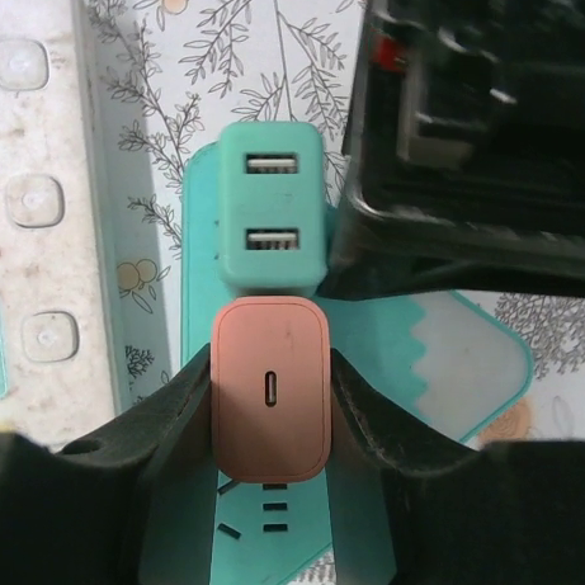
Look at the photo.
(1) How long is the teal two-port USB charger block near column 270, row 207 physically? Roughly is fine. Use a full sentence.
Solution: At its longest, the teal two-port USB charger block near column 270, row 207 measures roughly 39 millimetres.
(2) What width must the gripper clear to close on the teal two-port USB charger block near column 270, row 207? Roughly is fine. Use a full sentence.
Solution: From the image, the width of the teal two-port USB charger block near column 270, row 207 is estimated at 25 millimetres.
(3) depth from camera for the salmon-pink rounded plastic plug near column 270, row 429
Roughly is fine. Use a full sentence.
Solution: From the viewpoint of this photo, the salmon-pink rounded plastic plug near column 270, row 429 is 113 millimetres away.
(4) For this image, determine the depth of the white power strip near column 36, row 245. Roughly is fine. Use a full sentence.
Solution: The white power strip near column 36, row 245 appears at a camera distance of 153 millimetres.
